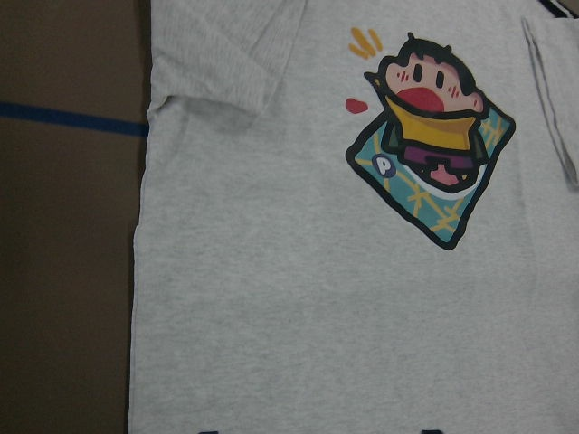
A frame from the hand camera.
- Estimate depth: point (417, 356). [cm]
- Around 36.1 centimetres.
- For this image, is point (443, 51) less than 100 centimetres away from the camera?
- Yep
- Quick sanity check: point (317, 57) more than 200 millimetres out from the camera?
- Yep
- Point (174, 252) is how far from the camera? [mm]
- Depth: 293 millimetres.
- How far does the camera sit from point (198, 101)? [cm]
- Somewhere near 31.4 centimetres.
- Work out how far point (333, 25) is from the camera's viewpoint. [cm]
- Maybe 37.8 centimetres.
